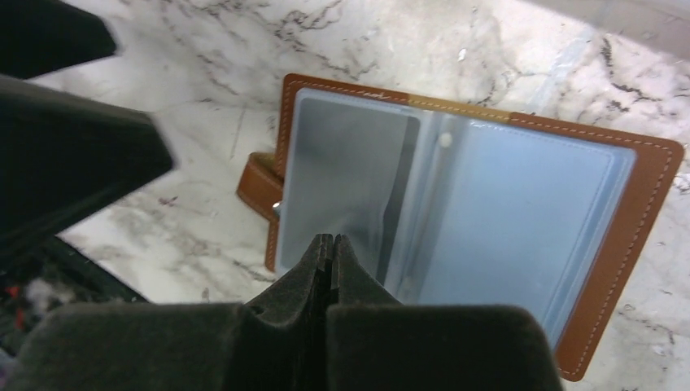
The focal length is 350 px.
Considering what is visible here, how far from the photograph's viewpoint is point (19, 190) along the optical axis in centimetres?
6.4

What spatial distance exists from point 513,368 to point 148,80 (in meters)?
0.224

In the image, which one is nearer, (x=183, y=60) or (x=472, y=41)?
(x=472, y=41)

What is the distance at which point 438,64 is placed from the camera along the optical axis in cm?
15.1

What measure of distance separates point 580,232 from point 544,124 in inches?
1.77

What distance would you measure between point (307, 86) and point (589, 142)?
119 mm

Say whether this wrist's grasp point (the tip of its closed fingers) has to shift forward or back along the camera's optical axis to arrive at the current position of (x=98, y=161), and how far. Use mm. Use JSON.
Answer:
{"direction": "back", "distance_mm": 79}

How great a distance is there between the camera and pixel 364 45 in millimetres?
158

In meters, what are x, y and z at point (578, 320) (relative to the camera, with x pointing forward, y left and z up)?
(0.143, -0.095, -0.050)

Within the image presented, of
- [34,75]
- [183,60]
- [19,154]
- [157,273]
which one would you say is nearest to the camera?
[19,154]

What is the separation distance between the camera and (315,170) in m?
0.169

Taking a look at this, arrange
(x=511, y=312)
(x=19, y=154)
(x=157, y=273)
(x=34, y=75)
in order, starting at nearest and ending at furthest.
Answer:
(x=511, y=312) < (x=19, y=154) < (x=34, y=75) < (x=157, y=273)

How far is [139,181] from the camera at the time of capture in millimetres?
78

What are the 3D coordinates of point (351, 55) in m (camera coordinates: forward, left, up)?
(0.161, -0.002, 0.065)

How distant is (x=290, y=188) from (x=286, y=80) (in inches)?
2.04

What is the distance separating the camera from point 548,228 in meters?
0.142

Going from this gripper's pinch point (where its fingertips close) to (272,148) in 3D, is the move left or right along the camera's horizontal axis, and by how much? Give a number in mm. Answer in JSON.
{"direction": "left", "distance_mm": 34}

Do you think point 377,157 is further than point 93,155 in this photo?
Yes

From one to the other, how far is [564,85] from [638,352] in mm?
121

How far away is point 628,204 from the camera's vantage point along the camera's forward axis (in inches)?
5.13

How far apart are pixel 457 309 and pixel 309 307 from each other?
0.048 metres

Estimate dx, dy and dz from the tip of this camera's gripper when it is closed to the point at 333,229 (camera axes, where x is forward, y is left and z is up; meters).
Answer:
(0.025, 0.002, 0.003)

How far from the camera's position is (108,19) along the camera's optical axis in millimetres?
195

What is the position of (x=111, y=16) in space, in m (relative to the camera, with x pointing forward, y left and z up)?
(0.195, 0.132, 0.101)

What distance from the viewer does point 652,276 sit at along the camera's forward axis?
5.74 inches

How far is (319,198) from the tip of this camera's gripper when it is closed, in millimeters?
30
